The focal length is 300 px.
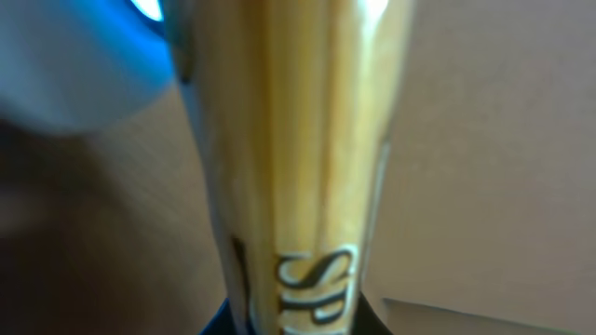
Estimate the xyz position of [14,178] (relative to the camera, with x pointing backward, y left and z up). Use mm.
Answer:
(-111, 104, -5)

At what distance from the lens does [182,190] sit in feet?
0.589

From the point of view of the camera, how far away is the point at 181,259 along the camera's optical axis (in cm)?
17.7

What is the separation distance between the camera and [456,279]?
0.495m

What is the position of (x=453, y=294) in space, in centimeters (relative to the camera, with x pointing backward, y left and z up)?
(-54.2, -28.5, -23.3)

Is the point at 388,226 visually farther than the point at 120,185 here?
Yes

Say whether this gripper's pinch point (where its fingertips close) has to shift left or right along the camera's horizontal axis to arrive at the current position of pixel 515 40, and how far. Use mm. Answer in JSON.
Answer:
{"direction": "right", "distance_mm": 146}

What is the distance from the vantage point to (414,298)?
0.610m

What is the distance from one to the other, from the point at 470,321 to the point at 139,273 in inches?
27.55

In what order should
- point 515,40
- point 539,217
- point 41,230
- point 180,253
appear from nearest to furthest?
point 41,230 → point 180,253 → point 515,40 → point 539,217

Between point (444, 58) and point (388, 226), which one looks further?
point (388, 226)

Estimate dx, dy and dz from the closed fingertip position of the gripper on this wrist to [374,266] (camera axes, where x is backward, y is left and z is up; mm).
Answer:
(-446, -143, -146)

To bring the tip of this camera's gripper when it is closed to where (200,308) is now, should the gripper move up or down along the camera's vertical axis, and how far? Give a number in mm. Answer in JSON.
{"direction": "down", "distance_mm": 55}

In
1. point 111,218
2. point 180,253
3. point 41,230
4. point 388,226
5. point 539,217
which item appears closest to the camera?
point 41,230

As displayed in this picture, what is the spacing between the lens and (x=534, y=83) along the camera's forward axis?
216mm

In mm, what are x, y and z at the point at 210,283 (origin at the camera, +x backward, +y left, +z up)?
(-197, 55, -77)

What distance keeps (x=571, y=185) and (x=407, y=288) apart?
0.376m

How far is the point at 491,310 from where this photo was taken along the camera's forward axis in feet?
1.818

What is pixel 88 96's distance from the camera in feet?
0.414

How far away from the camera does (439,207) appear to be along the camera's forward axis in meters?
0.357

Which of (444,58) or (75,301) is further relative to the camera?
(444,58)

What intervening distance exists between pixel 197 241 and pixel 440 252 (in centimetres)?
37.9

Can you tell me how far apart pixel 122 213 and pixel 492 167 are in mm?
307

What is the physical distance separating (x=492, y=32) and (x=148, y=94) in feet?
0.711

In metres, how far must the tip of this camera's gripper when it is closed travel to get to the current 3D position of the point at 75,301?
0.101

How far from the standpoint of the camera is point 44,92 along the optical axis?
112mm

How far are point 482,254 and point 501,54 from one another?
0.309m
